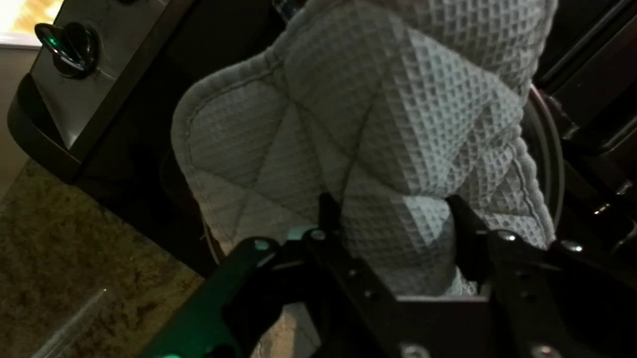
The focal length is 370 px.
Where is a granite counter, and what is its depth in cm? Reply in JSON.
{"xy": [84, 253], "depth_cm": 34.2}
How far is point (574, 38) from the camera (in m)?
0.259
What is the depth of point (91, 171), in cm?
31.1
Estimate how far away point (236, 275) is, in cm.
10.2
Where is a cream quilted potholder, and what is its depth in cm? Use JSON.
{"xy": [308, 134], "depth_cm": 14.8}
